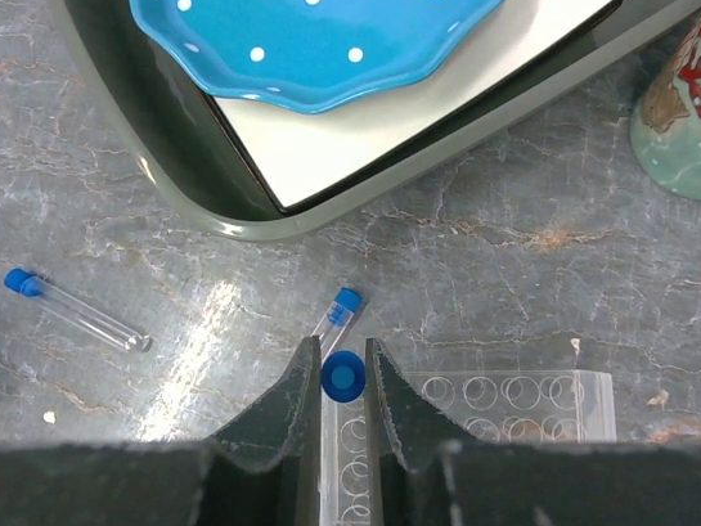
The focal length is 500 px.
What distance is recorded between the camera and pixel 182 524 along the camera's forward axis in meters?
0.031

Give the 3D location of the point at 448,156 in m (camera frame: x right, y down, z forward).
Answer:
(0.041, -0.045, 0.214)

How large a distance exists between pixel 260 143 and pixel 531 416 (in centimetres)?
19.3

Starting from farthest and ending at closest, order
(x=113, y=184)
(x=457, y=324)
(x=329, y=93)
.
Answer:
(x=113, y=184) > (x=457, y=324) > (x=329, y=93)

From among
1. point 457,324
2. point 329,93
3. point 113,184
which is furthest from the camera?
point 113,184

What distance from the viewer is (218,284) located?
0.280 meters

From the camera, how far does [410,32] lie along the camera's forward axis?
0.239 meters

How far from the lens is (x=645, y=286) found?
25.7cm

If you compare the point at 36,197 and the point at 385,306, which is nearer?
the point at 385,306

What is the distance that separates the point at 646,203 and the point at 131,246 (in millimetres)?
283

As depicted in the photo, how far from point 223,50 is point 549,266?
0.199 metres

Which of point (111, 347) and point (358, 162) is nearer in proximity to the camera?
point (358, 162)

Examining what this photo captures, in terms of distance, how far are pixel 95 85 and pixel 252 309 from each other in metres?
0.132

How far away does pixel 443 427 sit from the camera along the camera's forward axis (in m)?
0.081

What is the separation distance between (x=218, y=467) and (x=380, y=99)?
0.771 ft

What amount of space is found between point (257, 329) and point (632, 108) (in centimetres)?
23.6

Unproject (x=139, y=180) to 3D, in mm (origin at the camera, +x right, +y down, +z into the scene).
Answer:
(-123, -48, 295)

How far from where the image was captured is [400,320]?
26.6 cm

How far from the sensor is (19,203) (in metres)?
0.300

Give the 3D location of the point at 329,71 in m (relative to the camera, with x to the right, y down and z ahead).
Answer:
(-0.010, -0.091, 0.242)

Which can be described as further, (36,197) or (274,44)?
(36,197)

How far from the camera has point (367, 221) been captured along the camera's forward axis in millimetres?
277

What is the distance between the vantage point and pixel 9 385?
0.925 feet
